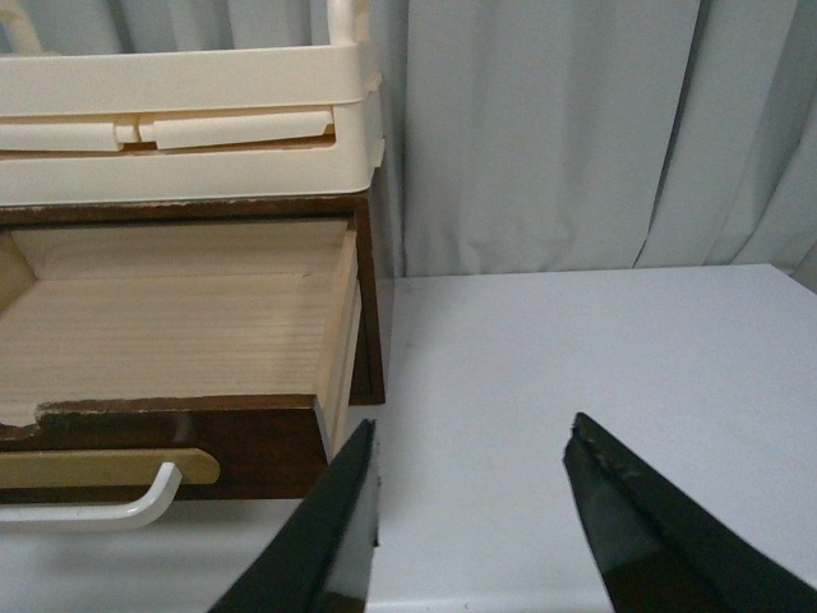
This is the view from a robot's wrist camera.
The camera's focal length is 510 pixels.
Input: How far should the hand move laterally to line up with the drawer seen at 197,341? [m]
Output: 0.173 to the left
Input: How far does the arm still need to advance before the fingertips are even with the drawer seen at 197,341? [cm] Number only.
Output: 25.1
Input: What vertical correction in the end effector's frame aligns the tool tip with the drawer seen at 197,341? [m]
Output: 0.146 down
